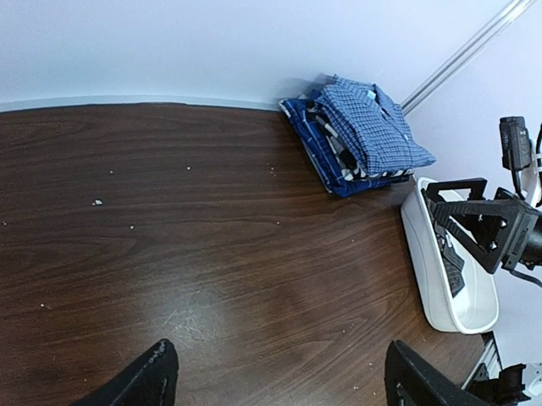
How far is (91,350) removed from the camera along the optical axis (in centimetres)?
22.9

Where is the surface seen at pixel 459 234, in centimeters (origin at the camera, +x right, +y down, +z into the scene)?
(15.9, 2.0, 21.5)

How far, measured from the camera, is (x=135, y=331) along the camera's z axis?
10.36 inches

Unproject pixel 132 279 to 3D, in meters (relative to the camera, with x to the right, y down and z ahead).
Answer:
(-0.165, 0.077, 0.288)

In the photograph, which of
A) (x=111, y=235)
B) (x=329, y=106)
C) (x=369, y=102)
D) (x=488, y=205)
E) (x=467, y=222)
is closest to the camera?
(x=488, y=205)

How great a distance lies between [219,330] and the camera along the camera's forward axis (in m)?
0.31

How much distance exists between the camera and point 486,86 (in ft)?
1.84

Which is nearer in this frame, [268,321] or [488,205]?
[488,205]

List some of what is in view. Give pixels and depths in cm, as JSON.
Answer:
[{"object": "tub", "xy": [436, 284], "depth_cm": 46.5}]

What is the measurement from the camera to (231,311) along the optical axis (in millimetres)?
329

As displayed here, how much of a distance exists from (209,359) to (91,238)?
195 millimetres

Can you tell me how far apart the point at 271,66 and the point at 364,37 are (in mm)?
201

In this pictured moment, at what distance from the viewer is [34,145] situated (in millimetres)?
282

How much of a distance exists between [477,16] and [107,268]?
0.89m

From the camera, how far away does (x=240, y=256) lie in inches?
14.59

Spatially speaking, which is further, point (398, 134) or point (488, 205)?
point (398, 134)

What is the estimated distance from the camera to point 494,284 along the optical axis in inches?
23.84

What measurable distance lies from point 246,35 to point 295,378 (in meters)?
0.51
